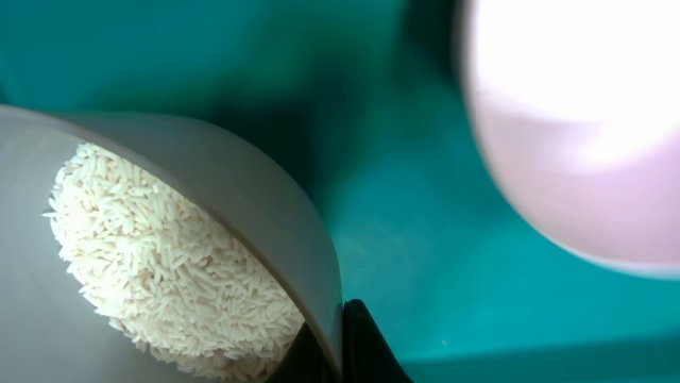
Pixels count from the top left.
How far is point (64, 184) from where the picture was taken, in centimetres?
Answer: about 10.1 centimetres
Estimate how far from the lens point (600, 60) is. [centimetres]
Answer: about 11.0 centimetres
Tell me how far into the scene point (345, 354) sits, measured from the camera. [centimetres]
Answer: about 7.0 centimetres
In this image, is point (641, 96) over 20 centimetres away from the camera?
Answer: no
